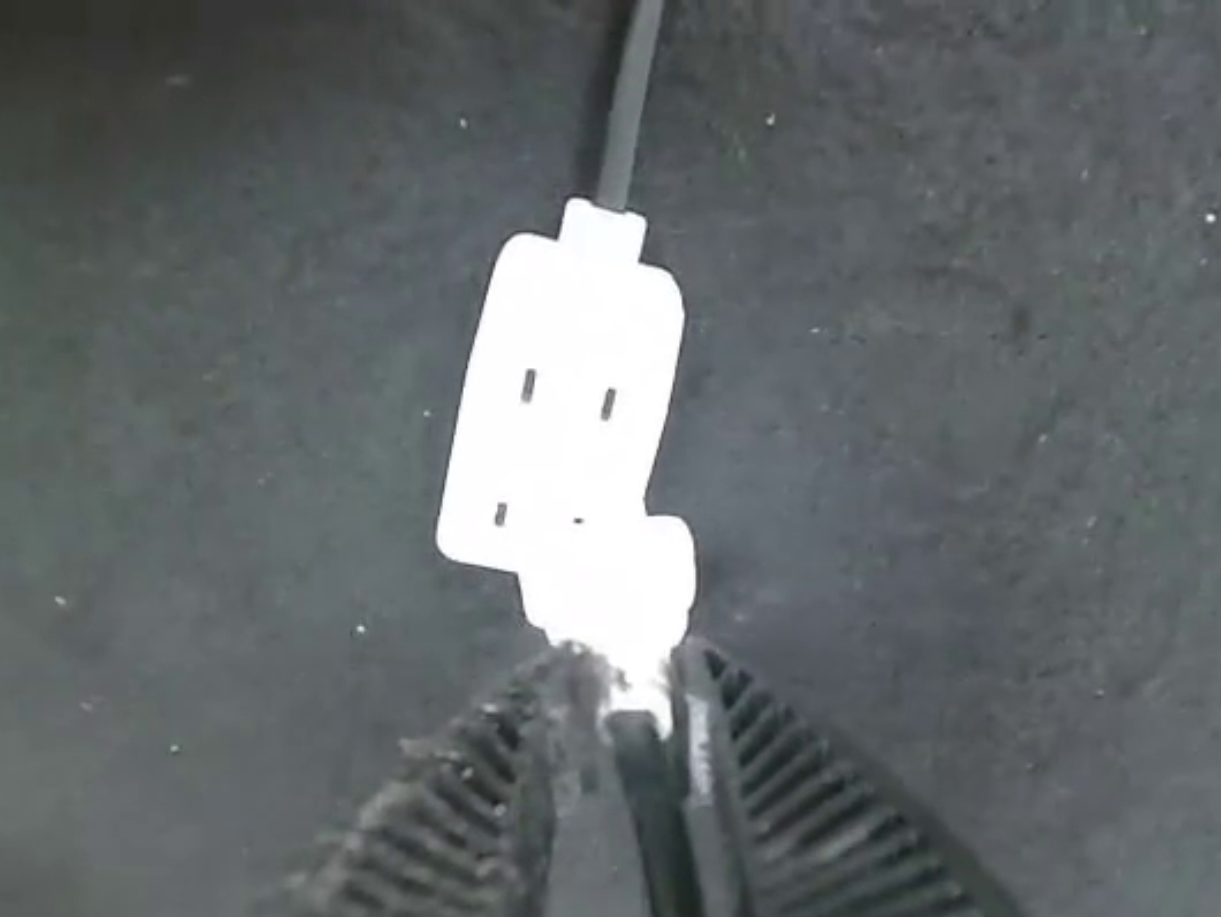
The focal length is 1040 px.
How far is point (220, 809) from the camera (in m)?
0.197
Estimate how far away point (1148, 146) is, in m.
0.163
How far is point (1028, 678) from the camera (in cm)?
20.6
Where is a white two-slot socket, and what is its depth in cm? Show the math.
Position in the image: (572, 362)
Edges: (469, 370), (665, 411)
Size in the image = √((665 − 469)² + (411 − 370)²) = 200 px
Physical size ≈ 3.2 cm
Depth = focal length × physical size ÷ size in the image = 1040 × 3.2 ÷ 200 = 16.6 cm
